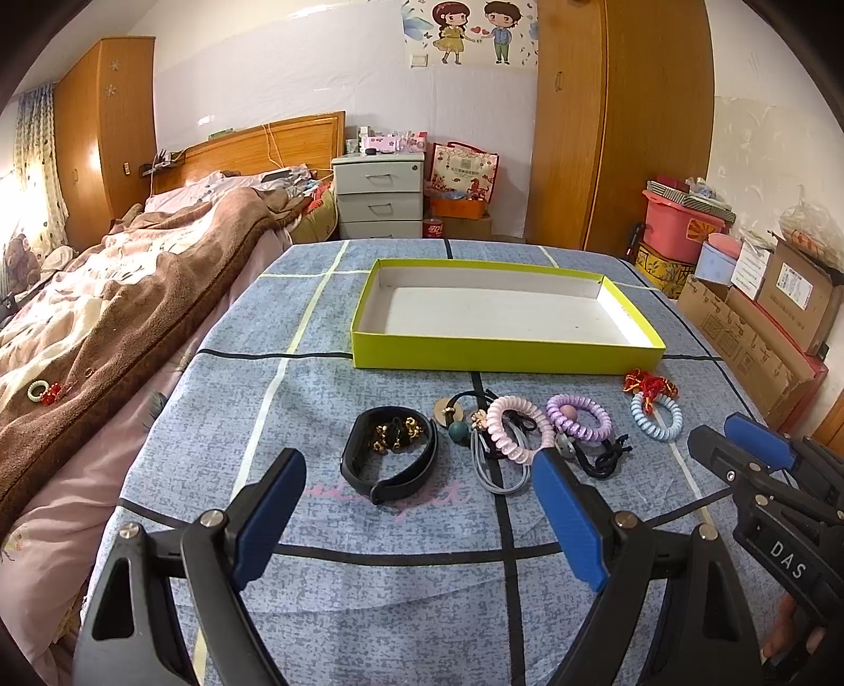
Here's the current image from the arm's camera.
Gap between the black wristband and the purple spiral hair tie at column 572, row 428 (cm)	7.8 cm
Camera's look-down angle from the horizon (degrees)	37°
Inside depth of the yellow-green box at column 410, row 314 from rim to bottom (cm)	3.0 cm
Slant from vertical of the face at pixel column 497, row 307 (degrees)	88°
